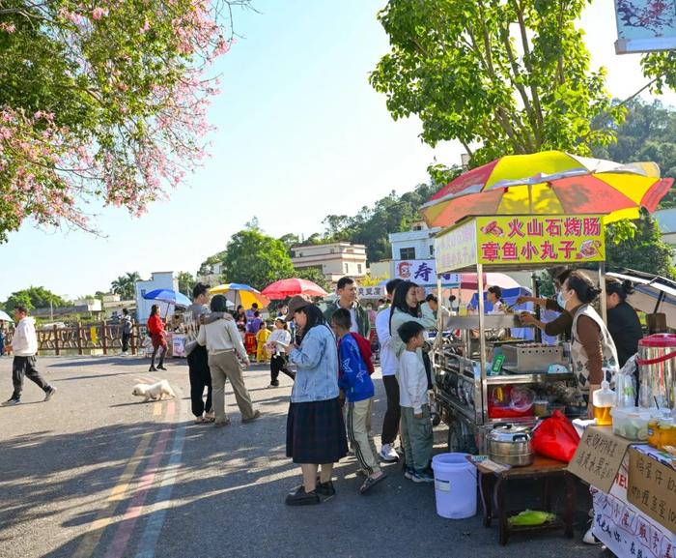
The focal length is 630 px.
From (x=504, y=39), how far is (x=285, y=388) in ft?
26.5

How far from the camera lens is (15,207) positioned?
1002cm

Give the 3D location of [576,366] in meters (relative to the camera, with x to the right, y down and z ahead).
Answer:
(1.98, 0.72, 5.23)

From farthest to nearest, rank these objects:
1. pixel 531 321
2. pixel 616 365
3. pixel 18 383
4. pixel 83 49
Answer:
pixel 18 383 > pixel 83 49 > pixel 531 321 > pixel 616 365

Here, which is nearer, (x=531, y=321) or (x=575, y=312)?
(x=575, y=312)

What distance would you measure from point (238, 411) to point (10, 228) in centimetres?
514

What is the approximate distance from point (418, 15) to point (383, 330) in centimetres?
572

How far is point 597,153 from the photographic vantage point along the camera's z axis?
66500 millimetres

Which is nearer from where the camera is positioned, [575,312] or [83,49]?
[575,312]

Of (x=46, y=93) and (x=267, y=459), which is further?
(x=46, y=93)

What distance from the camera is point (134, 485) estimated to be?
6.42 metres

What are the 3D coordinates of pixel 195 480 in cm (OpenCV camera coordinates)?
(-148, 209, 656)

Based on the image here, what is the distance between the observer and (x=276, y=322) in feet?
45.5

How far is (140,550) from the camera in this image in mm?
4664

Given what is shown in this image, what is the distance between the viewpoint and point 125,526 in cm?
521

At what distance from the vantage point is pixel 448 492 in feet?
16.3

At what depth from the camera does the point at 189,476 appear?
22.0 feet

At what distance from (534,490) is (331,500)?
1.79 metres

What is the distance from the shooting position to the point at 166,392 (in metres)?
12.4

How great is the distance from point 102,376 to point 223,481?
12.5 meters

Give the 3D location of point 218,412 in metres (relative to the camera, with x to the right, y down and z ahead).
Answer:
(-1.74, 1.95, 9.21)

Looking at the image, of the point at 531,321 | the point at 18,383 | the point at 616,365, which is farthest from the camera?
the point at 18,383

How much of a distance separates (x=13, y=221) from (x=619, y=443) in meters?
10.3
